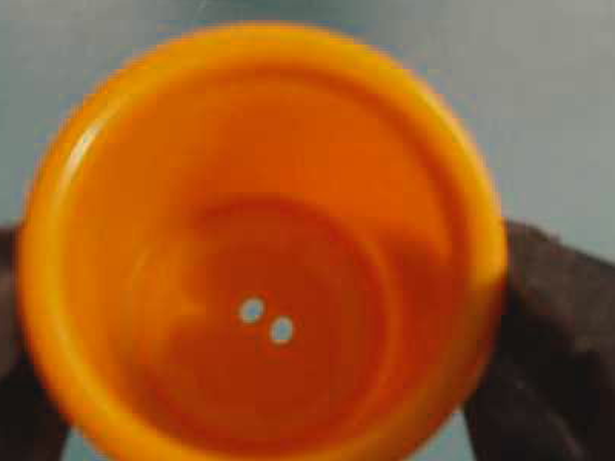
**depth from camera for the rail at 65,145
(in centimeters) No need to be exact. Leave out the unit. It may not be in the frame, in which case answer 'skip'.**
skip

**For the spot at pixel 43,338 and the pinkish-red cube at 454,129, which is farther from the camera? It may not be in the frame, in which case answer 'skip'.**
skip

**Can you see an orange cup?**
Yes.

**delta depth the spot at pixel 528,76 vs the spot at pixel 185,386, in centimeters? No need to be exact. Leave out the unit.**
26

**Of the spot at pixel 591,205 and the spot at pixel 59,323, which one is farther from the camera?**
spot at pixel 591,205

